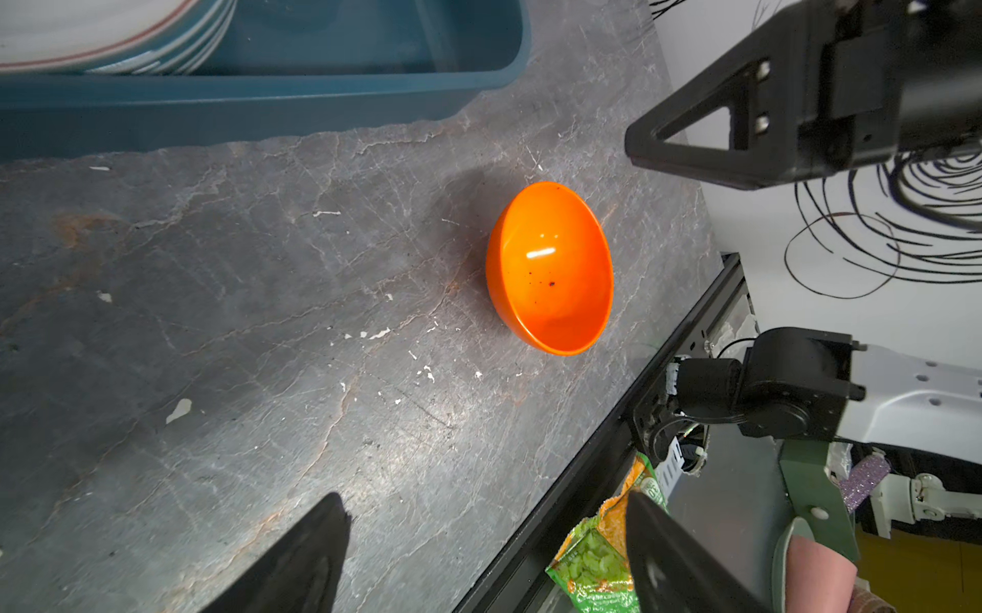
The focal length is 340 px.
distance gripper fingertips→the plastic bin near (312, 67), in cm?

23.8

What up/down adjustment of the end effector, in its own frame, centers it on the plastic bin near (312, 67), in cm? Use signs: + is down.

-11.8

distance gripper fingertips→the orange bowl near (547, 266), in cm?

21.5

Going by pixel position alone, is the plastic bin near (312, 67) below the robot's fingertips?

no

